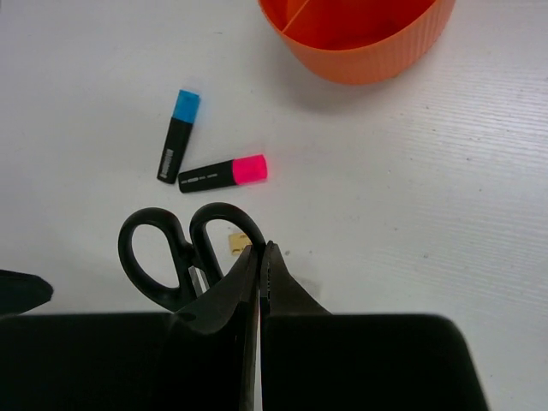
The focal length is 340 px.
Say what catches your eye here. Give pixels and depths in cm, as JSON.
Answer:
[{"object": "organiser", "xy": [368, 53], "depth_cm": 23.1}, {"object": "pink-capped highlighter", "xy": [221, 174], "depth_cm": 35.2}, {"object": "blue-capped highlighter", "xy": [178, 138], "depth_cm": 37.3}, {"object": "table", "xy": [445, 189], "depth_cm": 29.1}]

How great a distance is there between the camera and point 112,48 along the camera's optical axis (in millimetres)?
426

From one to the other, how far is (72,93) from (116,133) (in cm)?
9.8

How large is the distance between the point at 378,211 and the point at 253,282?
235 millimetres

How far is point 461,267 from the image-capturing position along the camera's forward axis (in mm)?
287

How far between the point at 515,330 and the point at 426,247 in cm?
9.4

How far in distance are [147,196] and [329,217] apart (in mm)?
220

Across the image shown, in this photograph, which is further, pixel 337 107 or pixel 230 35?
pixel 230 35

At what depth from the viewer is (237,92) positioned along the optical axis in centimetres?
36.3

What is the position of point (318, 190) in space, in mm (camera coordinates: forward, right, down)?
(331, 41, -17)

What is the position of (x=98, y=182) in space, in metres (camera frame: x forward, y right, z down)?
(0.433, -0.228, -0.032)

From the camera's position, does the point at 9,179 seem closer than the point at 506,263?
No

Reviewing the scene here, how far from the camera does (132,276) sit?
147 millimetres

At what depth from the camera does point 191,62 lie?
15.11 inches

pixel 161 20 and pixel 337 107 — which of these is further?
pixel 161 20

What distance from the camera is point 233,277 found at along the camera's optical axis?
0.101 meters

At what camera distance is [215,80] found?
372mm

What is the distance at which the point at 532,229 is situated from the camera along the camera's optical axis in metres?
0.269
